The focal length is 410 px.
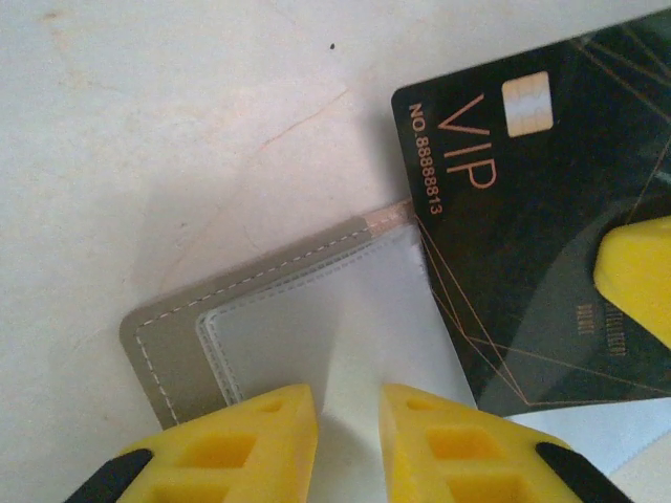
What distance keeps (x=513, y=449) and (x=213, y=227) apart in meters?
0.069

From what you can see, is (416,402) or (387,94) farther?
(387,94)

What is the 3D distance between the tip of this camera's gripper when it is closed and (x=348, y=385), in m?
0.006

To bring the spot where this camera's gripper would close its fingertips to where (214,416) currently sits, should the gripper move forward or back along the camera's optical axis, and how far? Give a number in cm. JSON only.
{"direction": "back", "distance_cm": 1.9}

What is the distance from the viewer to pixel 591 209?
87 mm

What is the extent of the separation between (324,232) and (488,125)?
0.042 m

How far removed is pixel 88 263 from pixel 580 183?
102 millimetres

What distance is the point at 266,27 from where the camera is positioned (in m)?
0.090

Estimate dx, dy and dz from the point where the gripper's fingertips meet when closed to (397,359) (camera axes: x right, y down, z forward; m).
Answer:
(0.014, -0.008, 0.008)

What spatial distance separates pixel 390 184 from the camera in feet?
0.336

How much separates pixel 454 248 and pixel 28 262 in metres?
0.088

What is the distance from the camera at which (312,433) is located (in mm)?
94

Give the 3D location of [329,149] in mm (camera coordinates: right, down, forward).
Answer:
(-1, -24, 96)

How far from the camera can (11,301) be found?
0.077 meters

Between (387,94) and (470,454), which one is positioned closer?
(470,454)

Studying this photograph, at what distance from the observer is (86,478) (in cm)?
8.4

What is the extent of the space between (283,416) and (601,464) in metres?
0.114

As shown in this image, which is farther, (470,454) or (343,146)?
(343,146)

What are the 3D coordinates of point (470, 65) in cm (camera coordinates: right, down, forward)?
(3.5, -4.9, 10.8)

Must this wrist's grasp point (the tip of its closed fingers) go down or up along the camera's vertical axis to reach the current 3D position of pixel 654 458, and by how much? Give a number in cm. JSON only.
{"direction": "down", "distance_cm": 3.8}

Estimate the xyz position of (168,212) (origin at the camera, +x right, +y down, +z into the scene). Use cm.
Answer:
(-3.5, -0.8, 8.5)

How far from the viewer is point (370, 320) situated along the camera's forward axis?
0.099 metres

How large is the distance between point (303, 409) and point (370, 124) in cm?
6.7

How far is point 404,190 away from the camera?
0.104m

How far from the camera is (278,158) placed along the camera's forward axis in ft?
0.304
